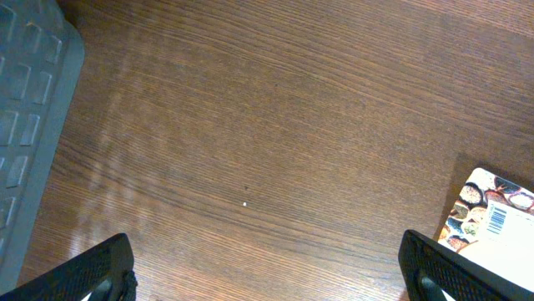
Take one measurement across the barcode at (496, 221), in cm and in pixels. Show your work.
Real span ≈ 2.4 cm
Edges: (493, 232), (500, 209)
Span in the image = √((500 - 493)² + (232 - 209)²) = 24 px
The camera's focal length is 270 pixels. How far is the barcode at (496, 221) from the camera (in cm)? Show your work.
Distance = focal length · real span / span in the image = 270 · 2.4 / 24 = 27.0 cm
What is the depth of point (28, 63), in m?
0.22
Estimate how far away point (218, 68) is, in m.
0.28
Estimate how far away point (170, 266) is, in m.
0.27
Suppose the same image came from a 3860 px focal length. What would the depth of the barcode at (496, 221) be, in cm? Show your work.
Distance = focal length · real span / span in the image = 3860 · 2.4 / 24 = 386.0 cm
